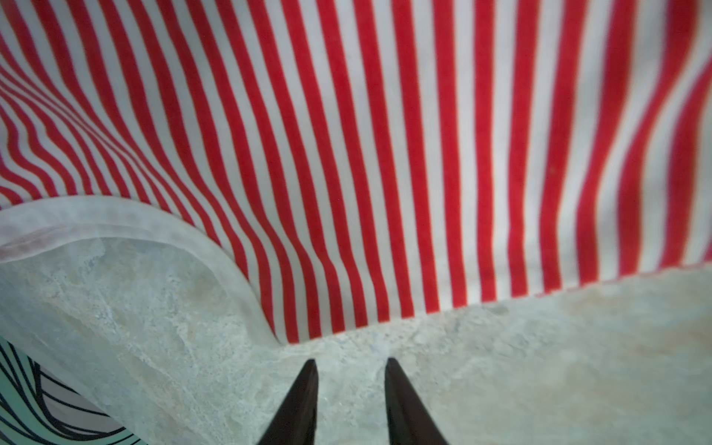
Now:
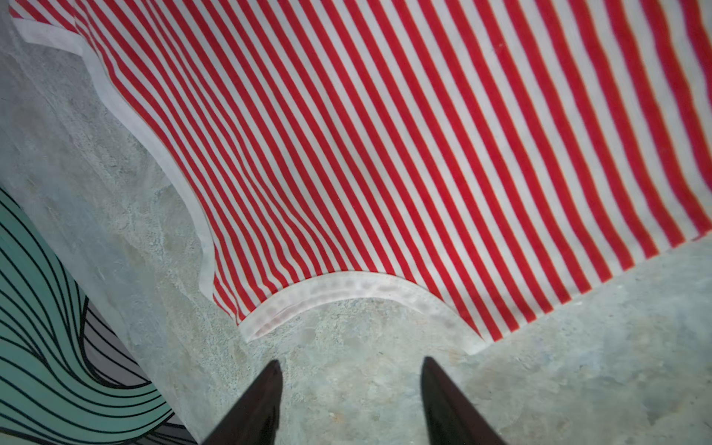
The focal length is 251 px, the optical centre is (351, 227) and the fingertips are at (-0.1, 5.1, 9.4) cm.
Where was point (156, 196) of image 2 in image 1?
[88, 266]
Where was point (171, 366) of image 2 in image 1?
[155, 425]
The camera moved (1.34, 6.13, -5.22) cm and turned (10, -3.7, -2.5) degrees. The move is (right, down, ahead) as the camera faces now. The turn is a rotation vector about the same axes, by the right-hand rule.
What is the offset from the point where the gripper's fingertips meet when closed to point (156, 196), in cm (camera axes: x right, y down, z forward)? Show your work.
Match in image 1: (88, 266)
Lens distortion: small
With the camera's turn undone = (88, 266) rotated by (-10, 3.7, 2.5) degrees = (109, 297)
Shift in y = 297 - 196 = 101 px
Pixels from centre = 297 - 227 = 70 px
Depth = (focal length * move down - pixels from centre * move ahead) / shift = (251 * 6.13 - 70 * (-5.22)) / 101 = (1538.63 - (-365.4)) / 101 = 1904.03 / 101 = 18.9 cm
Right of the camera ~ -14.8 cm
Down from the camera ~ -2.2 cm
From the fingertips = (right, down, depth) - fingertips = (-14.8, -2.2, 18.9) - (-0.1, 5.1, 9.4) = (-14.7, -7.3, 9.5) cm
Between the fingers? no
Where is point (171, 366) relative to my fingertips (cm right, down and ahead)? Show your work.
Match in image 1: (155, 425)
Lens distortion: small
With the camera's turn undone = (155, 425) rotated by (-10, 3.7, 2.5) degrees = (140, 484)
Shift in y = 484 - 366 = 118 px
Pixels from centre = 484 - 227 = 257 px
Depth = (focal length * move down - pixels from centre * move ahead) / shift = (251 * 6.13 - 257 * (-5.22)) / 118 = (1538.63 - (-1341.54)) / 118 = 2880.17 / 118 = 24.4 cm
Right of the camera ~ -17.6 cm
Down from the camera ~ 12.7 cm
From the fingertips = (right, down, depth) - fingertips = (-17.6, 12.7, 24.4) - (-0.1, 5.1, 9.4) = (-17.5, 7.6, 15.0) cm
Between the fingers? no
